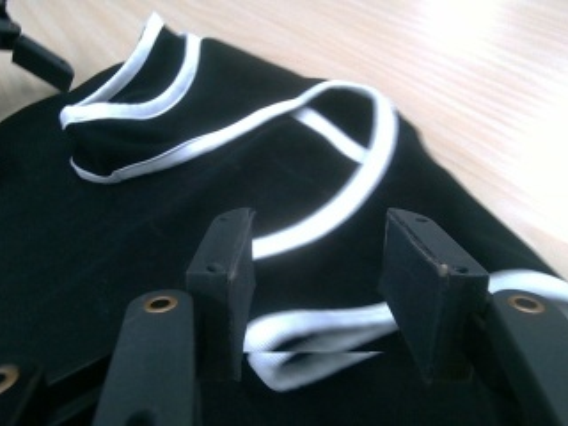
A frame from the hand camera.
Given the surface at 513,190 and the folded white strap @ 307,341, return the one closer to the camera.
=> Looks like the folded white strap @ 307,341.
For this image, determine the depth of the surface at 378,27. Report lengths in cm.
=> Looks like 29 cm.
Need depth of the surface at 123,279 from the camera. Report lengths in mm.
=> Depth: 177 mm.
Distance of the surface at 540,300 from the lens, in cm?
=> 7 cm, roughly.
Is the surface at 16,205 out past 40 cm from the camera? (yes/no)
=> No.
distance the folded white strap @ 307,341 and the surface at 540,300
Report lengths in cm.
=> Estimated: 10 cm.
